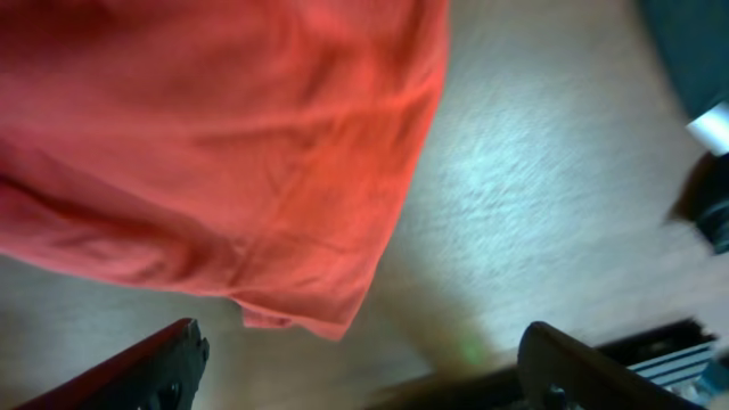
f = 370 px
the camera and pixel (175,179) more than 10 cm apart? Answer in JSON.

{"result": true}

